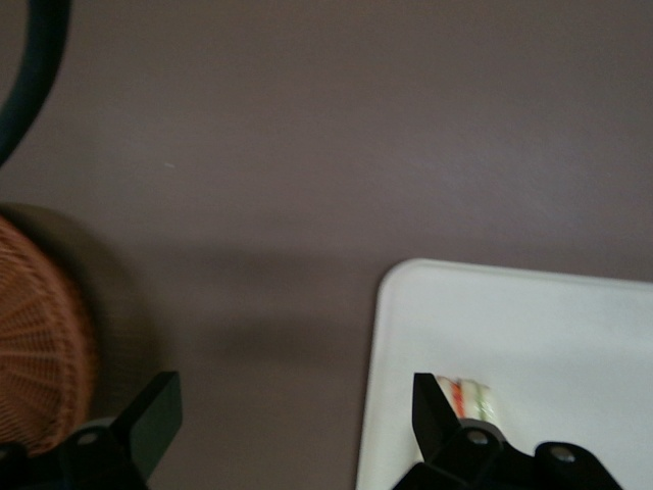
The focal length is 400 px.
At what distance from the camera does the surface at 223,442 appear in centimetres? 36.4cm.
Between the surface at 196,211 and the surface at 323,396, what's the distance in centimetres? 19.8cm.
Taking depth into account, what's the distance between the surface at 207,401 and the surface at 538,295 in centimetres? 30.3cm.
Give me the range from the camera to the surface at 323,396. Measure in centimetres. 35.0cm.
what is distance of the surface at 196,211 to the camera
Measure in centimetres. 34.6cm.
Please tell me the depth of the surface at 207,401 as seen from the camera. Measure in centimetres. 36.2cm.
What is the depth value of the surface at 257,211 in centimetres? 34.1cm.
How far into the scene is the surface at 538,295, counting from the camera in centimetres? 32.2cm.
